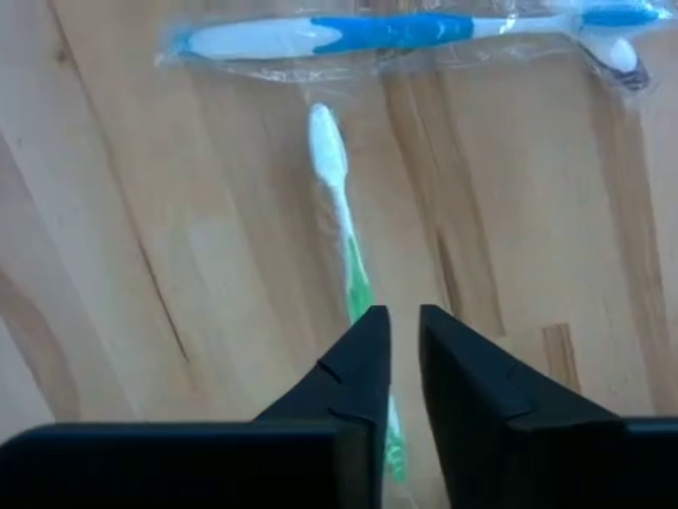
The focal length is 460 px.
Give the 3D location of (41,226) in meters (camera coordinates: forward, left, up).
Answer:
(0.221, 0.138, 0.013)

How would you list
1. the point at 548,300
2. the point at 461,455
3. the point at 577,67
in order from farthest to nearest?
the point at 548,300
the point at 577,67
the point at 461,455

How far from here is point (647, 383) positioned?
20.4 centimetres

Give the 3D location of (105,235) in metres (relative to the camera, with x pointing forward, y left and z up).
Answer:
(0.218, 0.108, 0.009)

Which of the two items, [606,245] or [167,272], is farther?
[167,272]

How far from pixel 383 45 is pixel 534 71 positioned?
6.1 centimetres

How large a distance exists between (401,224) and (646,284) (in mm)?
112

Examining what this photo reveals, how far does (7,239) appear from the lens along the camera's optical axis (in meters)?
0.225

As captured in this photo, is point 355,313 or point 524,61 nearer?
point 524,61

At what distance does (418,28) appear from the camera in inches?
6.91

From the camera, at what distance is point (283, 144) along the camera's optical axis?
0.196 meters

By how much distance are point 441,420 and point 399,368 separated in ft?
0.445

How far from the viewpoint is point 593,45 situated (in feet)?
0.547

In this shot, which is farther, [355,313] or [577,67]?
[355,313]

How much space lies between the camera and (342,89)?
18.6 cm

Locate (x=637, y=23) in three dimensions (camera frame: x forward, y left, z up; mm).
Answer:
(163, -113, 87)

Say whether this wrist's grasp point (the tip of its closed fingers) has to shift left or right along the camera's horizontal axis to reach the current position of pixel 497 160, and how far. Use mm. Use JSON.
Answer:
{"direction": "right", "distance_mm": 49}

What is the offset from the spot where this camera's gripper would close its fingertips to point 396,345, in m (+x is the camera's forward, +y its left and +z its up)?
(0.108, -0.010, -0.026)

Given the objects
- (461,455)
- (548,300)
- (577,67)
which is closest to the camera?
(461,455)

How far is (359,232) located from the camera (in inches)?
7.95

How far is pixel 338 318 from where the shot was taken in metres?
0.215

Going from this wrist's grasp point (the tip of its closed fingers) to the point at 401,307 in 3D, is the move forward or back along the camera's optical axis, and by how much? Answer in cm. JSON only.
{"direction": "forward", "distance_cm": 10.1}

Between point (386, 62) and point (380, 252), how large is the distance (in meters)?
0.079

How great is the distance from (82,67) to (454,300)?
0.189 meters

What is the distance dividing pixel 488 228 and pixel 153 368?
17.5 cm

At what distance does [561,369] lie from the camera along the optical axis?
0.209 metres

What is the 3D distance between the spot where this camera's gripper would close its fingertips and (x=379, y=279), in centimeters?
9.9
